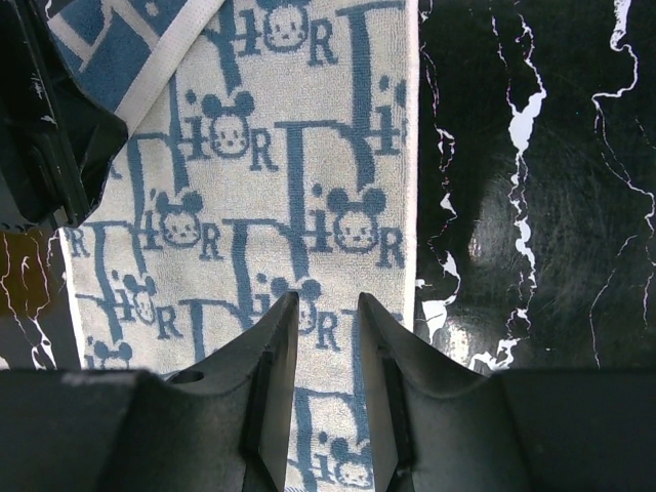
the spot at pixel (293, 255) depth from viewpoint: 24 cm
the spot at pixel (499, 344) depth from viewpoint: 22 cm
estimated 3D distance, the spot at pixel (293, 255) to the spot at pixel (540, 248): 14 cm
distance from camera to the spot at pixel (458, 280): 22 cm
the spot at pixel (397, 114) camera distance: 21 cm
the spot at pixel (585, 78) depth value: 18 cm
